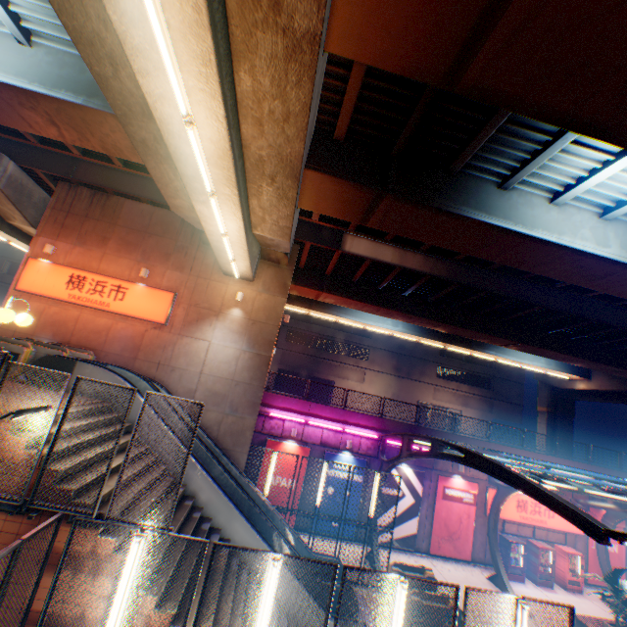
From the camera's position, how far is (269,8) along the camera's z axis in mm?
4422

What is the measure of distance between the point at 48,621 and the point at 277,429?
43.9 feet

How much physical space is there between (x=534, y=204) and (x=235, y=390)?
44.7 ft

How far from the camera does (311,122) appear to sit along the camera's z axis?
6984 mm

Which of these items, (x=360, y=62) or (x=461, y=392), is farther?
(x=461, y=392)

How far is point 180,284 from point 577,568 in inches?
1096

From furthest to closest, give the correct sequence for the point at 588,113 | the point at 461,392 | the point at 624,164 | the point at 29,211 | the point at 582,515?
the point at 461,392 → the point at 29,211 → the point at 624,164 → the point at 582,515 → the point at 588,113

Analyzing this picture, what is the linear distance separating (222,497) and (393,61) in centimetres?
1195

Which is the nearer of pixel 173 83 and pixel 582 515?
pixel 173 83

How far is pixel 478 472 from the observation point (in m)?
19.8

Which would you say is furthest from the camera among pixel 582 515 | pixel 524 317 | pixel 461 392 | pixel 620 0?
pixel 461 392

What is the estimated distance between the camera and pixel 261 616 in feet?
19.0

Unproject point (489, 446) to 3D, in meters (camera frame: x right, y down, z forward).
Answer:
(11.38, 8.59, 20.28)

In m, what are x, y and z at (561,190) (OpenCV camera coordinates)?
(7.53, -3.73, 9.50)

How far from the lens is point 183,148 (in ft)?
22.4

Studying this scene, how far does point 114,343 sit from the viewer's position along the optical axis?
14.4 metres

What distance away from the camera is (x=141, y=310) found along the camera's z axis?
1470cm

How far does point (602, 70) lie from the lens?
4.98m

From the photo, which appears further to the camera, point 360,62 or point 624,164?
point 624,164

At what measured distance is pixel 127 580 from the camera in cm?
556

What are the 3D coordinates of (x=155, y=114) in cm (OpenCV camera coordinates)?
(-304, -384, 603)

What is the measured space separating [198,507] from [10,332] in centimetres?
1198

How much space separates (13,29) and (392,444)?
22.0m
